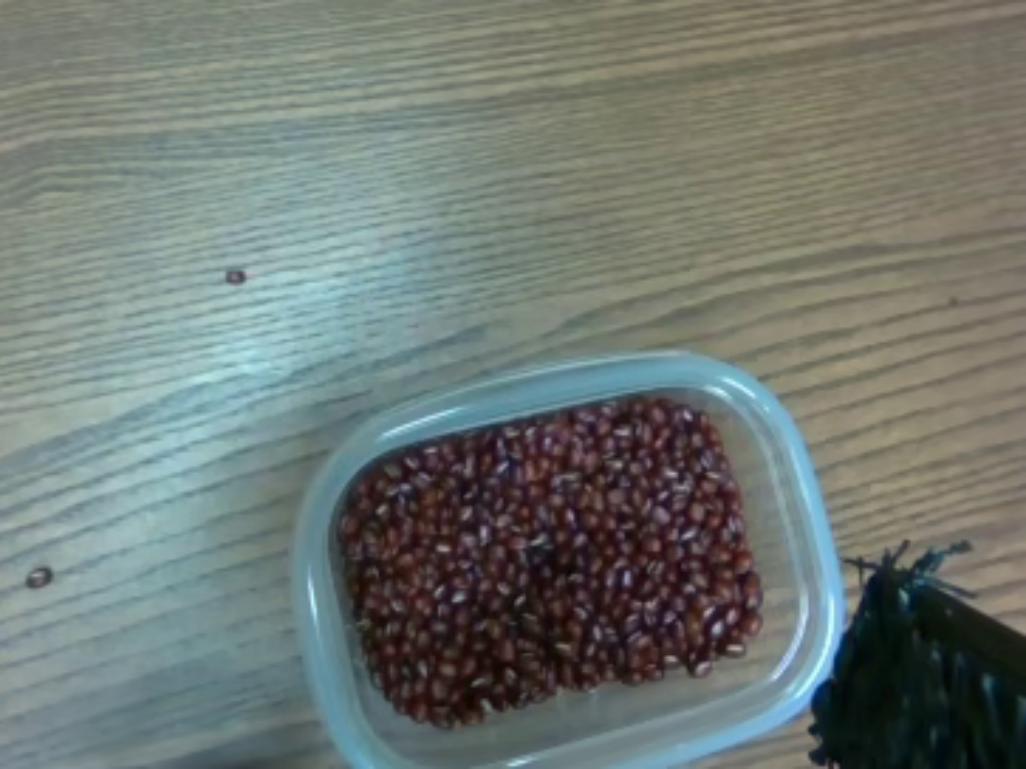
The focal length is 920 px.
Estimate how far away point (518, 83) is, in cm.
36.2
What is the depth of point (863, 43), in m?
0.377
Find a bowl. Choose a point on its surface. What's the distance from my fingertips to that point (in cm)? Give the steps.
Where the fingertips would meet: at (408, 614), depth ~ 9.5 cm
Bowl: at (592, 739), depth ~ 27.2 cm
Ahead = object depth - fingertip depth = 27.2 - 9.5 = 17.7 cm
Right of the fingertips ~ 5.4 cm
Down from the fingertips ~ 10.3 cm
Straight-line distance = sqrt(ahead**2 + right**2 + down**2) = sqrt(17.7**2 + 5.4**2 + 10.3**2) = 21.2 cm
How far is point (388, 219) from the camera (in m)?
0.349
